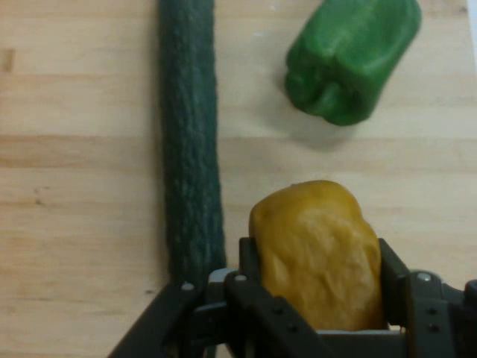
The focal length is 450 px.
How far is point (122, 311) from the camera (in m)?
0.280
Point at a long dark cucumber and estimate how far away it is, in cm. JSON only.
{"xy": [190, 142], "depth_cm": 27.5}
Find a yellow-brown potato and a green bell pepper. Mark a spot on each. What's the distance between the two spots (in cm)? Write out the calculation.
Yellow-brown potato: at (317, 249), depth ≈ 15.5 cm
Green bell pepper: at (350, 57), depth ≈ 25.7 cm
Gap in the image plane ≈ 10.0 cm
Depth gap = 25.7 - 15.5 = 10.2 cm
Distance = √(gap in the image plane² + depth gap²) = √(10.0² + 10.2²) = 14.3 cm
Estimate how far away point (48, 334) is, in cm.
27.8
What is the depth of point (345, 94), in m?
0.279
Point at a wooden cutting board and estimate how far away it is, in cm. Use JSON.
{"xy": [83, 171], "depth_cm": 30.3}
